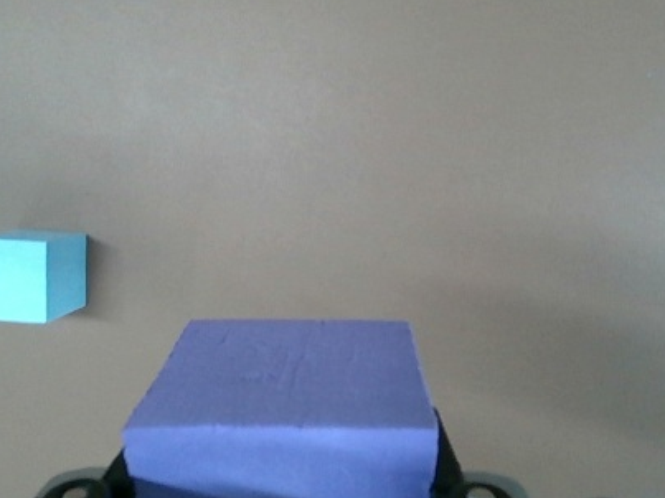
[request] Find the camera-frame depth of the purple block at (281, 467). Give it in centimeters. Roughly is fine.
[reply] 12 cm or so.
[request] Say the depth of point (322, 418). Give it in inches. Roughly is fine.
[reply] Its depth is about 5 in.
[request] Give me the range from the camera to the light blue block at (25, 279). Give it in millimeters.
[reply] Maybe 453 mm.
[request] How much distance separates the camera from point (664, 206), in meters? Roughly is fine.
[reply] The depth is 0.46 m.
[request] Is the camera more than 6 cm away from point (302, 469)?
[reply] yes
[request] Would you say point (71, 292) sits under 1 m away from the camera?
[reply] yes
